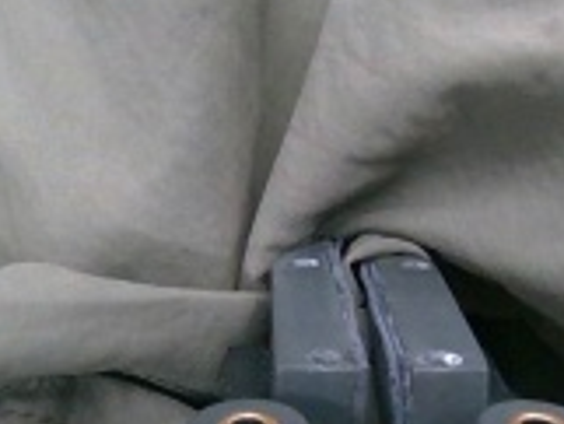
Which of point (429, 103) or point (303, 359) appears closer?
point (303, 359)

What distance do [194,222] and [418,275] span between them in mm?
42

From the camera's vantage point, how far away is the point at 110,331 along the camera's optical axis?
0.110 m

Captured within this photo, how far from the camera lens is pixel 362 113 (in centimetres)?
11.5

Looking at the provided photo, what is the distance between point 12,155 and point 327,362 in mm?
81

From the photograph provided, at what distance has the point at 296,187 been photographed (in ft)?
0.398

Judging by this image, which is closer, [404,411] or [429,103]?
[404,411]

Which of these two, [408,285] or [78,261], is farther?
[78,261]

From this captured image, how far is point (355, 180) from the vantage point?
0.121 metres

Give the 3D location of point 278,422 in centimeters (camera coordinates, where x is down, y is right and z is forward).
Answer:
(2.0, 0.0, 7.3)

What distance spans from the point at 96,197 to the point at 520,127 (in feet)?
0.231

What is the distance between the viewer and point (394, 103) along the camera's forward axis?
113mm

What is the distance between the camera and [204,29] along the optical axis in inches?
5.68

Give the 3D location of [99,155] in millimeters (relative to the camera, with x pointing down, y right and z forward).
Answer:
(-10, -32, 136)

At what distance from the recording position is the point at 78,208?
0.130 m

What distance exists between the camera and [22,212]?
0.133 metres

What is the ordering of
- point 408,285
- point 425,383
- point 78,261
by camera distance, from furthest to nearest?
point 78,261, point 408,285, point 425,383

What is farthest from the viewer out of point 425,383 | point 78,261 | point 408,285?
point 78,261

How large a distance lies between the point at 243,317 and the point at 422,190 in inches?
1.46

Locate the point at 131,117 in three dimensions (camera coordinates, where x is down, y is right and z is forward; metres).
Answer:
(-0.017, -0.027, 0.140)

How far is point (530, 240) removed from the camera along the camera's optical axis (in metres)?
0.121

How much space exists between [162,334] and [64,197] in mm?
34

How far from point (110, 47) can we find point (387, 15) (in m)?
0.054
